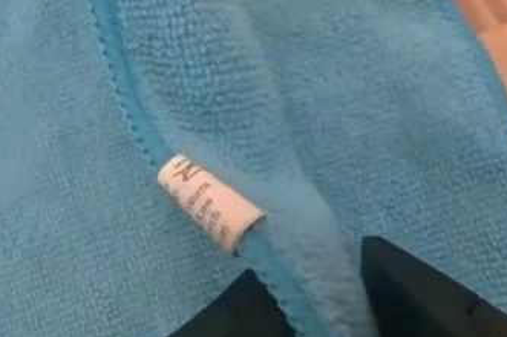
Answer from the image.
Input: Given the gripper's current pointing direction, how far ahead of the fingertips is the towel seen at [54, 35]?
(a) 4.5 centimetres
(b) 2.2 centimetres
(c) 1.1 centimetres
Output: (a)
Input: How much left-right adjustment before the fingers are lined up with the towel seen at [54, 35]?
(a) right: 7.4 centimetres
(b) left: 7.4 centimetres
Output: (b)
